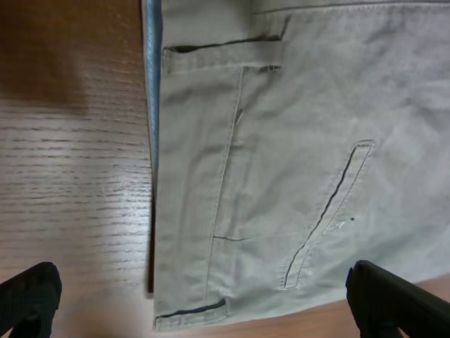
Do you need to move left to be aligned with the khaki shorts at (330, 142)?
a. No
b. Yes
a.
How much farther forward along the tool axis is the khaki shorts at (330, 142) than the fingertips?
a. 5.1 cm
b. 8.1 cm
b.
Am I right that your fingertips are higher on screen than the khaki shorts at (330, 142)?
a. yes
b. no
b.
